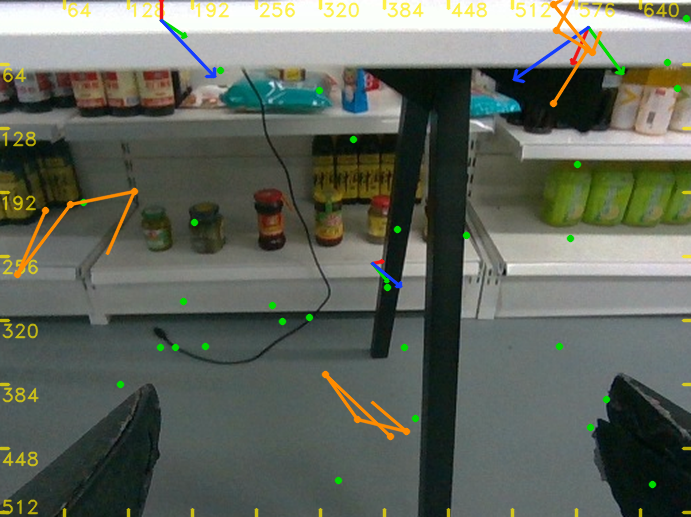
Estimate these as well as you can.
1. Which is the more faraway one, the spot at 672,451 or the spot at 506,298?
The more distant is the spot at 506,298.
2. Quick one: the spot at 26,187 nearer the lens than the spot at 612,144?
no
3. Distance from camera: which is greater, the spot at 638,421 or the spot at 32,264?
I'd go with the spot at 32,264.
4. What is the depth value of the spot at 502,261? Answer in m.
The spot at 502,261 sits about 1.26 meters away.
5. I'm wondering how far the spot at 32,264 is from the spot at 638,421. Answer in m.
Looks like 1.37 meters.
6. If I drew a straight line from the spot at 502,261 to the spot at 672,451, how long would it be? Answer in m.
Looks like 1.22 meters.
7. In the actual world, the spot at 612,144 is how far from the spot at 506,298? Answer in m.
Around 0.41 meters.
